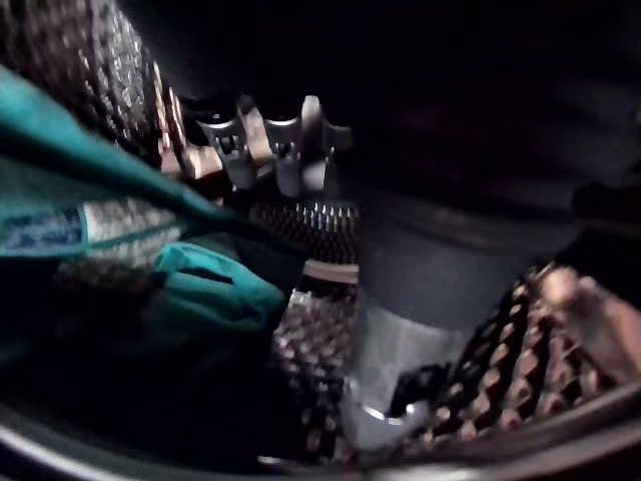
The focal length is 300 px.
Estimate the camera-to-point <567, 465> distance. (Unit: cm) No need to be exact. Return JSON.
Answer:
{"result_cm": 5}
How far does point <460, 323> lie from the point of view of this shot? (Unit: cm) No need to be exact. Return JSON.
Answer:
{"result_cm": 6}
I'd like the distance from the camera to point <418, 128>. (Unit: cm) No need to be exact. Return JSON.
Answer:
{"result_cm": 4}
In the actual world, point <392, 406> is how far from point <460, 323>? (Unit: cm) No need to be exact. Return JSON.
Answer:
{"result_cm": 3}
